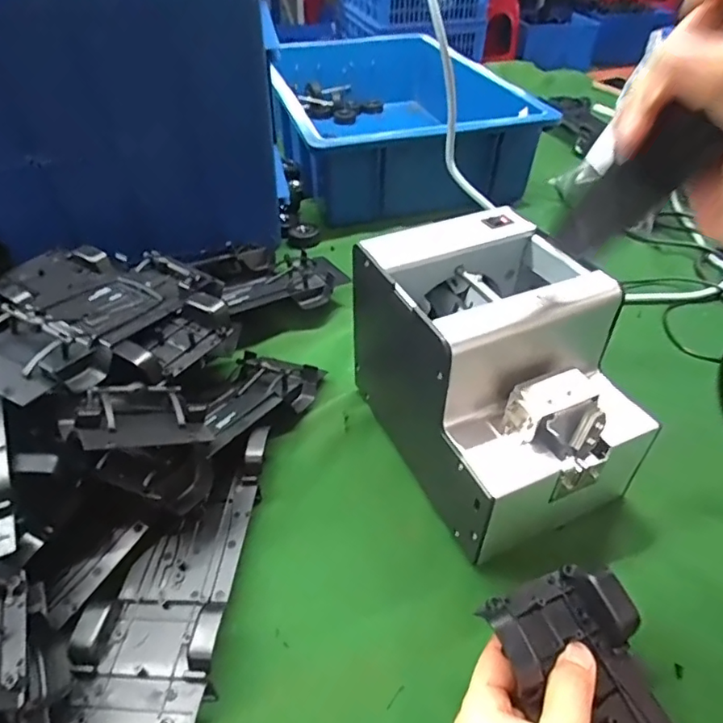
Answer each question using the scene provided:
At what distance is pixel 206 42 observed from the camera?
434mm

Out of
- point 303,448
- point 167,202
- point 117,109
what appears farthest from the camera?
point 167,202

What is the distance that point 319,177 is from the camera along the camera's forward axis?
0.670 m

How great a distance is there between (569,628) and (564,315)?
171mm

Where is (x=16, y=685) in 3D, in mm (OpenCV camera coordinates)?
(-149, 140, 234)

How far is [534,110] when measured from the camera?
0.680 meters

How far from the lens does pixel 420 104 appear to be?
993 millimetres

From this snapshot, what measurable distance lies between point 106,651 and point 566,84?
4.275 feet

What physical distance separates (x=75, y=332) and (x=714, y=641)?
1.401ft

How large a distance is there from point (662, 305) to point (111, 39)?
0.550m

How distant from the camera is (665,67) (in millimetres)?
195

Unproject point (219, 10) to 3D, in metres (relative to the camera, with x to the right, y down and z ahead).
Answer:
(-0.108, -0.268, 0.413)

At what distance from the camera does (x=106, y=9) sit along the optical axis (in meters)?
0.400

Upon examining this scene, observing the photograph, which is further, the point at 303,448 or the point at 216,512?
the point at 303,448

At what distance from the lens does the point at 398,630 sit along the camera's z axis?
31.7cm

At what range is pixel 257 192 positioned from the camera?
1.810 feet

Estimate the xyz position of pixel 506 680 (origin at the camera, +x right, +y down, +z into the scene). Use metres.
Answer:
(0.072, 0.158, 0.268)

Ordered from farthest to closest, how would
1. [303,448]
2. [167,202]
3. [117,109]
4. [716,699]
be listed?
[167,202] → [117,109] → [303,448] → [716,699]

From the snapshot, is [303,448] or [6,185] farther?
[6,185]

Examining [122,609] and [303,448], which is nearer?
[122,609]

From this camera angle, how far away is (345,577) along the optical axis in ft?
1.119

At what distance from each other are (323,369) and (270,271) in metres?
0.137

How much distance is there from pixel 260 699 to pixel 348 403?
221mm
